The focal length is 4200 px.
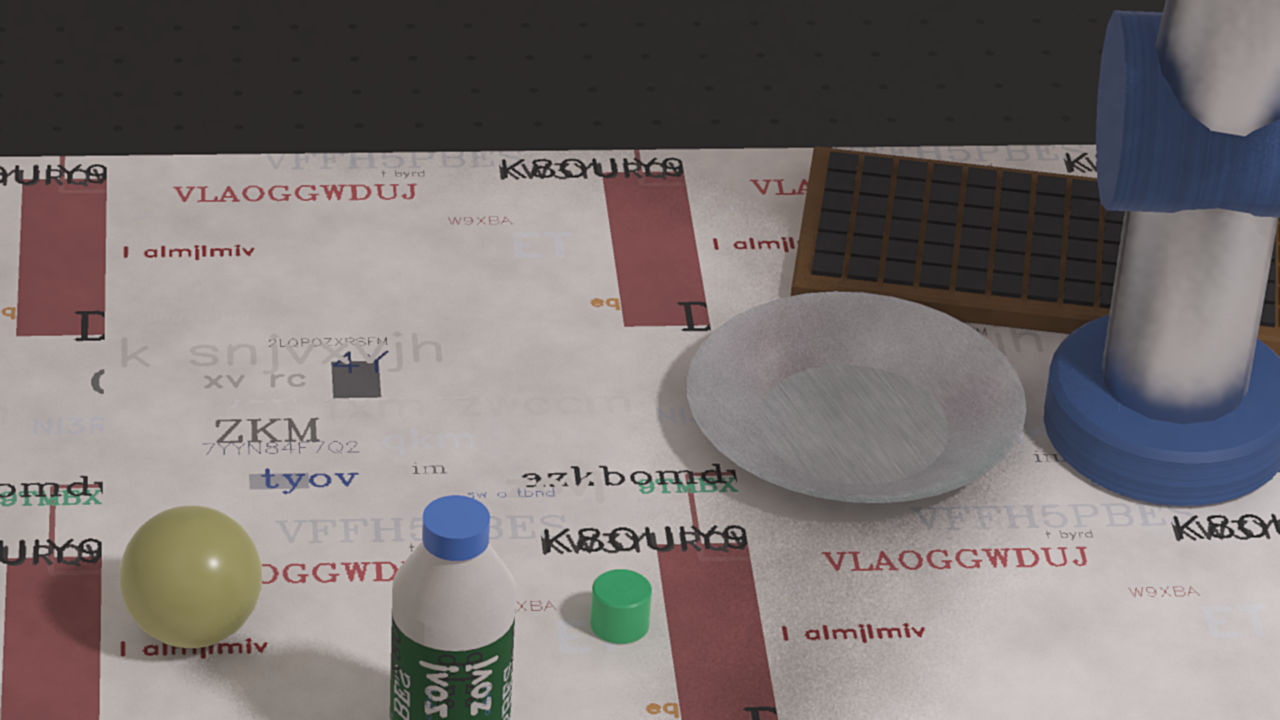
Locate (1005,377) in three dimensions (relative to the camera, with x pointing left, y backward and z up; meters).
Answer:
(-0.186, -2.142, -0.009)

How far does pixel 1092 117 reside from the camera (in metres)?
3.978

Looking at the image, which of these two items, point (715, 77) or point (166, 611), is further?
point (715, 77)

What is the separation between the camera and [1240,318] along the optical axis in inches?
81.37

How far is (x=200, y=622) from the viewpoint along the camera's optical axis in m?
1.945

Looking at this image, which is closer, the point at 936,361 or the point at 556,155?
the point at 936,361

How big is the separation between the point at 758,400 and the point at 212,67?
1.907 meters

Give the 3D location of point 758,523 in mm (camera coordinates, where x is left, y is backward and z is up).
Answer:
(-58, -2074, -81)

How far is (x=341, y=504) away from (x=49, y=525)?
0.468 ft

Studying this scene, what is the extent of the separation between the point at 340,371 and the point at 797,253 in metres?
0.258

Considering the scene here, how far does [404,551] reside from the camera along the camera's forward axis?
2044 mm

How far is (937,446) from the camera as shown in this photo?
212.3 cm

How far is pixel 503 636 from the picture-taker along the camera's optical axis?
1879 mm

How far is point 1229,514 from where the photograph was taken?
2098 mm

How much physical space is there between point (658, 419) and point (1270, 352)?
1.033 feet

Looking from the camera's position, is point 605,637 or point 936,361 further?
point 936,361

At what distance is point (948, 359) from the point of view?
216.5 centimetres

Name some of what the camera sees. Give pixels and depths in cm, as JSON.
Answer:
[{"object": "plate", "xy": [856, 397], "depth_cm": 215.1}, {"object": "cylinder", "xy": [621, 606], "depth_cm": 198.4}]
